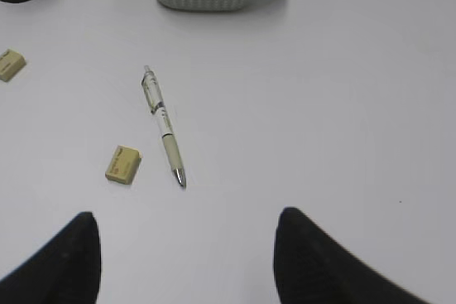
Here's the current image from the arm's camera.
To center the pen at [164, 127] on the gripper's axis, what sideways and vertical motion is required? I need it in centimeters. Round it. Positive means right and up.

(-2, -6)

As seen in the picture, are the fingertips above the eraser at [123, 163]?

No

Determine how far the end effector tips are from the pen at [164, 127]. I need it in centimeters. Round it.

28

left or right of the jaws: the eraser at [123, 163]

left

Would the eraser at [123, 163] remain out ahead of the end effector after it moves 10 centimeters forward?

Yes

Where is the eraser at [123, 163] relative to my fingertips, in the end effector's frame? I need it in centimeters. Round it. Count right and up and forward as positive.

(-6, -9, 24)

